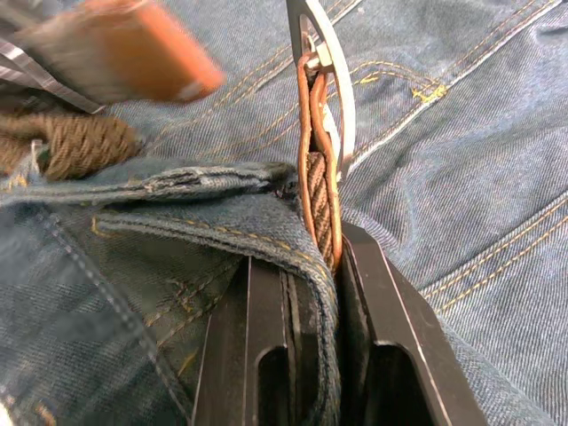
Say whether point (461, 285) is located less than 10 cm from the camera that shot this.
Options: Yes | No
Answer: No
Say whether point (126, 293) is located less than 6 cm from the camera that shot this.
Options: Yes | No
Answer: No
Say whether point (319, 158) is located less than 4.7 cm from the camera that shot this.
Options: Yes | No
Answer: No
